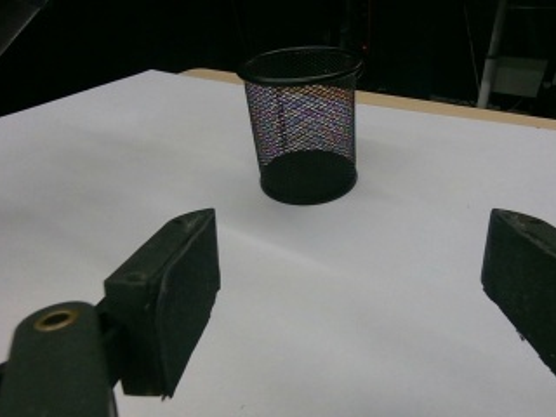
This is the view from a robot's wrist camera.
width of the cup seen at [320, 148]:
0.073 metres
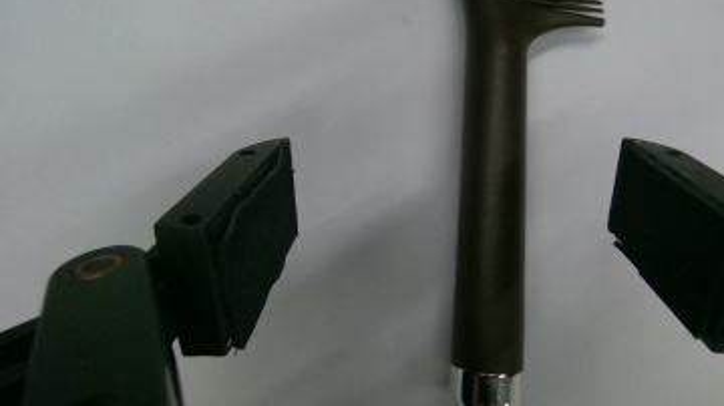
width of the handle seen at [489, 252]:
0.018 metres
